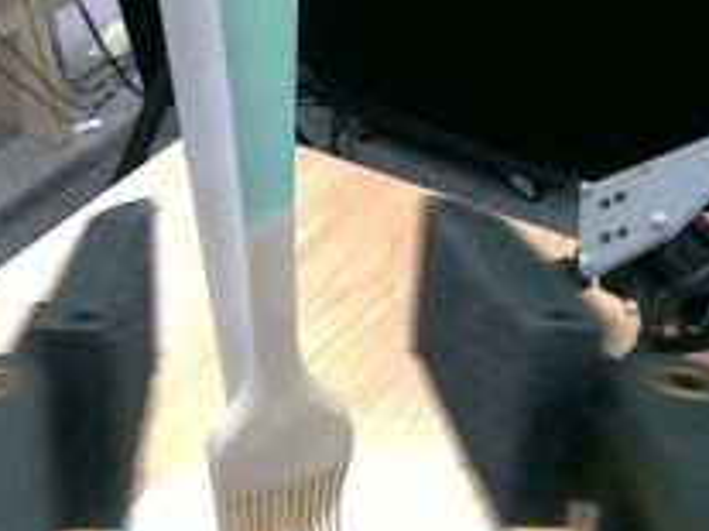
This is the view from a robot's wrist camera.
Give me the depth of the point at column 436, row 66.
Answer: Measured from the camera, the point at column 436, row 66 is 134.8 cm away.
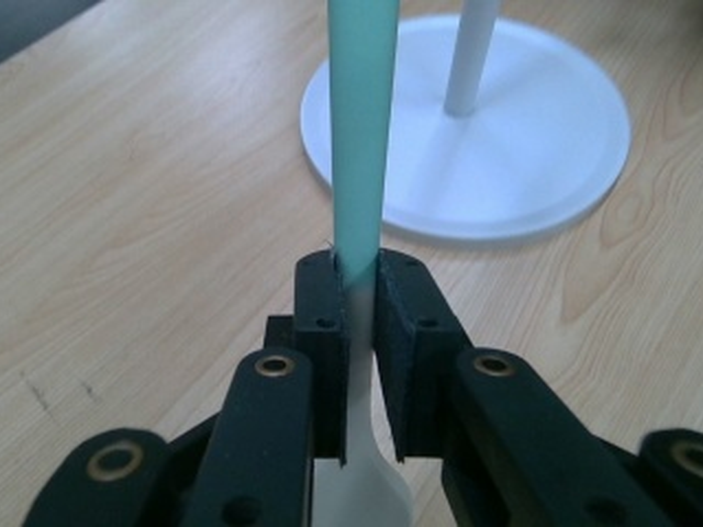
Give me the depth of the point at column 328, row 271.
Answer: Measured from the camera, the point at column 328, row 271 is 9.5 cm away.
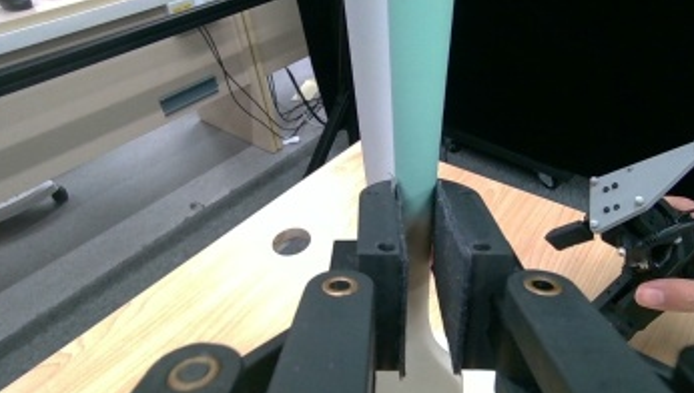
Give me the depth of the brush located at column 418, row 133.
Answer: Measured from the camera, the brush located at column 418, row 133 is 8.9 cm away.
